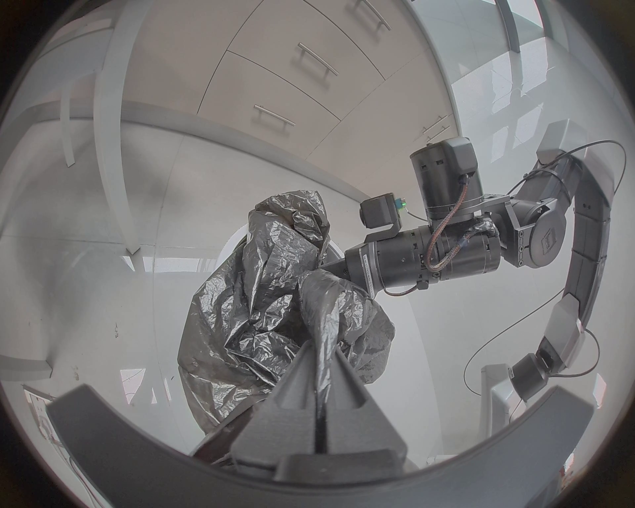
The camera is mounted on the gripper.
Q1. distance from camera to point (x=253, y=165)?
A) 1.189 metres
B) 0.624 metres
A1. B

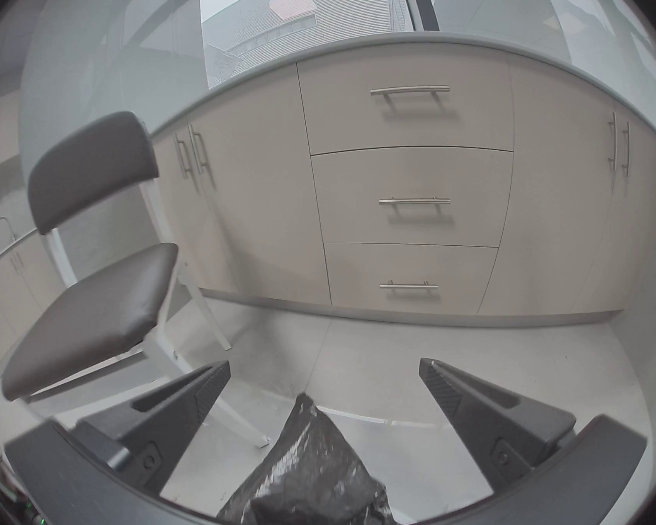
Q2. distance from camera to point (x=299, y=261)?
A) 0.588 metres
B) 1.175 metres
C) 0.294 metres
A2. A

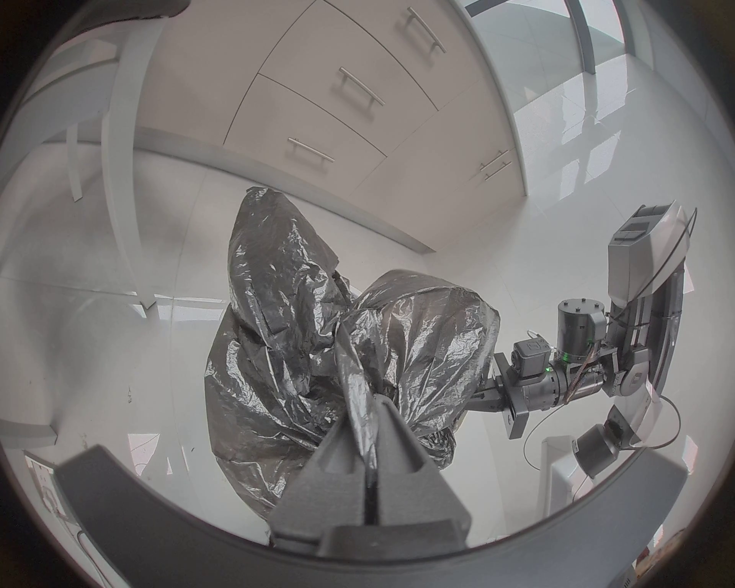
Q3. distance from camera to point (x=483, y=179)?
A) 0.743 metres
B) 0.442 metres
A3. A

